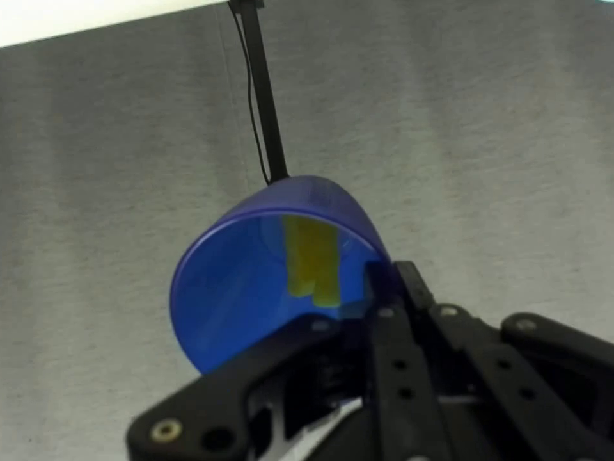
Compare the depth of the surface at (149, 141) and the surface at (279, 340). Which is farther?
The surface at (149, 141).

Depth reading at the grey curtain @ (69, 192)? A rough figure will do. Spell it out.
One hundred five centimetres.

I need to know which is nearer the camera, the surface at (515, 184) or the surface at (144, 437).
The surface at (144, 437).

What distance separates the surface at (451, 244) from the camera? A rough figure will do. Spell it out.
One hundred four centimetres.

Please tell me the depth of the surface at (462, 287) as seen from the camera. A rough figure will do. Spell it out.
One hundred three centimetres.

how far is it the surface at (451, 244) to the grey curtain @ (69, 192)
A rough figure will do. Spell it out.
Eighty-six centimetres.

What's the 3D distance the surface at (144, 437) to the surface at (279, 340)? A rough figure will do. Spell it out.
Four centimetres.

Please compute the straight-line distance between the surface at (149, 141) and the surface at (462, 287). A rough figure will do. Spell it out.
Seventy-six centimetres.

